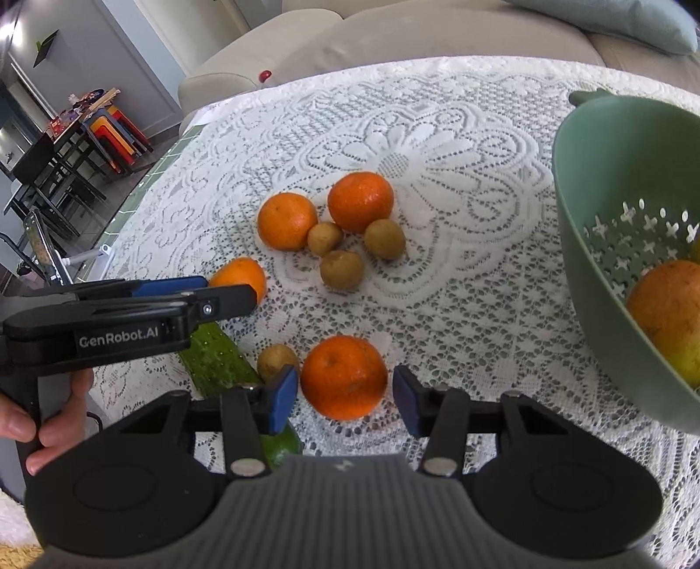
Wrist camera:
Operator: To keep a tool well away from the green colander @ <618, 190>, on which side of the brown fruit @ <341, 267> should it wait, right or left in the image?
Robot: left
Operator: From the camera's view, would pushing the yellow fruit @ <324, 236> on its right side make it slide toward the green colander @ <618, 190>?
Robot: no
